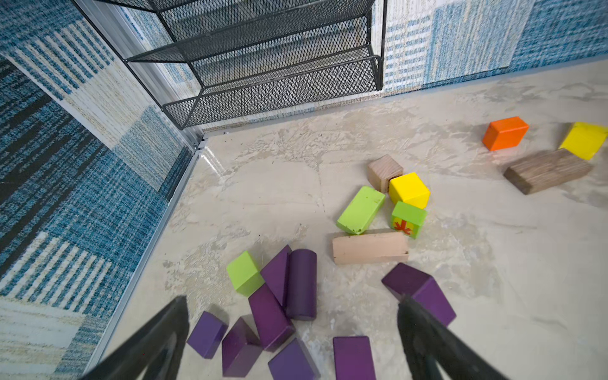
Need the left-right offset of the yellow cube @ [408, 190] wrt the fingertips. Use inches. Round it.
right by 5 inches
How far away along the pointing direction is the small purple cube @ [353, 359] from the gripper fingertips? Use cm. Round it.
around 3 centimeters
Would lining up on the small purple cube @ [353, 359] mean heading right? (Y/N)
Y
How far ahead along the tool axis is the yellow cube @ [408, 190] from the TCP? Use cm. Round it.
around 14 centimeters
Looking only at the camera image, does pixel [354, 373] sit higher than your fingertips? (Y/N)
N
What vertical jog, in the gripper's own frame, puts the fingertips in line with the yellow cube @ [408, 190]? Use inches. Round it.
down by 1 inch
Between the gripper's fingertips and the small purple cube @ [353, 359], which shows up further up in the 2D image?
the gripper's fingertips
